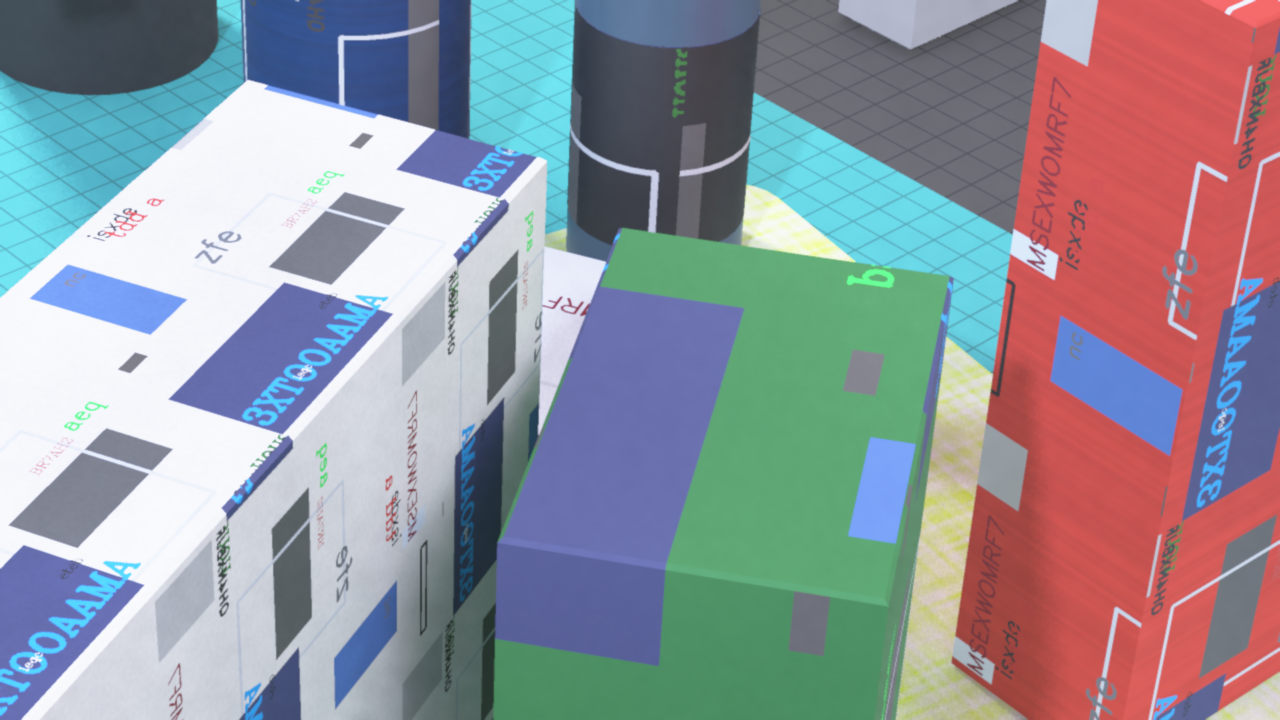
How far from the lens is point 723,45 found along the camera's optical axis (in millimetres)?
784

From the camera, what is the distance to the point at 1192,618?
0.656m

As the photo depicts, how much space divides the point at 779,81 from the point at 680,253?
174.6cm

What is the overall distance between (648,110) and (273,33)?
4.26 inches

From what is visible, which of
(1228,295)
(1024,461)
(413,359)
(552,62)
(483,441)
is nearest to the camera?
(413,359)

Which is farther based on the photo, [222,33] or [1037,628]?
[222,33]

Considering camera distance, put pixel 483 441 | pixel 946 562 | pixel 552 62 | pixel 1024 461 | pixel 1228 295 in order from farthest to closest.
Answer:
pixel 552 62, pixel 946 562, pixel 1024 461, pixel 1228 295, pixel 483 441

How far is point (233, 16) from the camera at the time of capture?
0.956 metres

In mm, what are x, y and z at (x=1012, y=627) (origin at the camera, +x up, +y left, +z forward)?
(-63, -88, 676)

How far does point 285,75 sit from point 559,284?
0.105 metres

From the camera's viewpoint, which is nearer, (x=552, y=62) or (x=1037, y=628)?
(x=1037, y=628)

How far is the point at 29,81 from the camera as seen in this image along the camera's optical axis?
91.1cm

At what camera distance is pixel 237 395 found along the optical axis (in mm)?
420

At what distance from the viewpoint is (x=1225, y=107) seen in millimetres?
567

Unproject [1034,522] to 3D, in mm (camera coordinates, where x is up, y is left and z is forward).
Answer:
(-37, -91, 657)

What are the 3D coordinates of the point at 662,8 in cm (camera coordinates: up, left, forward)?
(9.5, -0.6, 77.2)

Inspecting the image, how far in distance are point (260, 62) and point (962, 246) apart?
0.216 meters

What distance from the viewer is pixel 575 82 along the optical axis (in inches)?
31.76

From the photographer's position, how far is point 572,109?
2.671 feet

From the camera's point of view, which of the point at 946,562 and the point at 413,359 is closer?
the point at 413,359

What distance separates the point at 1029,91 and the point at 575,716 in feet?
6.028

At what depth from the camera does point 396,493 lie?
0.456m

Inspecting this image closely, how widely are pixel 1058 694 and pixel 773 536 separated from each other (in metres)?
0.234
